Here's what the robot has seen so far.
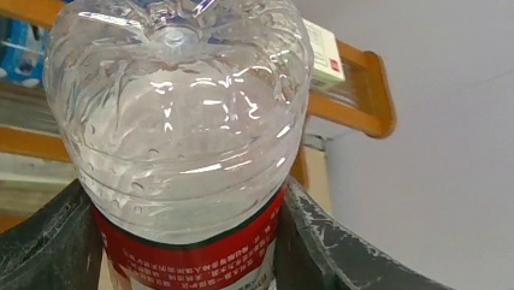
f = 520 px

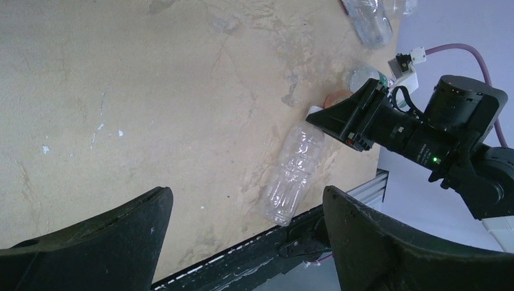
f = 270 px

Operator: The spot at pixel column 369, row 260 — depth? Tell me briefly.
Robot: It's 9 cm away.
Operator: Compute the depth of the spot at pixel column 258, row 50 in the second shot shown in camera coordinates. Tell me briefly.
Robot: 40 cm, roughly.
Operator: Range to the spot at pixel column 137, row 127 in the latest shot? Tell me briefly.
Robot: Close to 33 cm.
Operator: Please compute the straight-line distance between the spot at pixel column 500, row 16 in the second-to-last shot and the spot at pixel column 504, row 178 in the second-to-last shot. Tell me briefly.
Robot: It comes to 27 cm.
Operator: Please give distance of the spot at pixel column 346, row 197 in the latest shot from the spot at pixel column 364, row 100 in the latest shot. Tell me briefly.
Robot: I get 31 cm.
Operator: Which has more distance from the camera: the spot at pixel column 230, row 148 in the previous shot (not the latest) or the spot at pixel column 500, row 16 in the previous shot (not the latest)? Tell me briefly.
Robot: Looks like the spot at pixel column 500, row 16 in the previous shot (not the latest).
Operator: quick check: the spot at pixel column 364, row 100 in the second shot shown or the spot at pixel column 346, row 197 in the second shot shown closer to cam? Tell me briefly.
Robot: the spot at pixel column 346, row 197 in the second shot shown
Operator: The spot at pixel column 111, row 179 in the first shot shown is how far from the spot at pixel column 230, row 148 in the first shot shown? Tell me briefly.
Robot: Estimated: 2 cm.
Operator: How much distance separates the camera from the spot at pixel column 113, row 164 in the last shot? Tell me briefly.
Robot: It's 32 cm away.
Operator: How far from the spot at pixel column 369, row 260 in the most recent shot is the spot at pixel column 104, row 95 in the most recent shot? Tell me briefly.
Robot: Straight line: 31 cm.
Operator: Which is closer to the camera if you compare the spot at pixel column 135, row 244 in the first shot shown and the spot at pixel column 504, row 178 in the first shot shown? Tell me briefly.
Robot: The spot at pixel column 135, row 244 in the first shot shown is in front.
